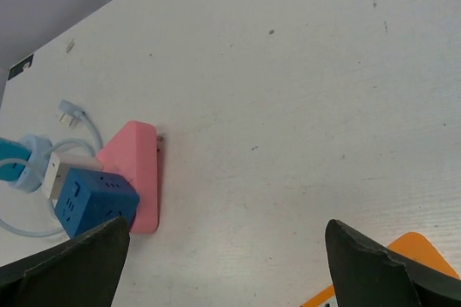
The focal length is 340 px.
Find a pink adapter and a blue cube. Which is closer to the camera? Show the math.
Pink adapter: at (128, 156), depth: about 40.5 cm
Blue cube: at (93, 198), depth: about 33.8 cm
Comparison: 33.8 < 40.5
Closer to the camera: blue cube
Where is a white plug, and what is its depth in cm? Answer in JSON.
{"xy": [62, 162], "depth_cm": 40.1}
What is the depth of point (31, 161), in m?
0.57
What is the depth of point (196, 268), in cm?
36.6
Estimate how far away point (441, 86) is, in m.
0.28
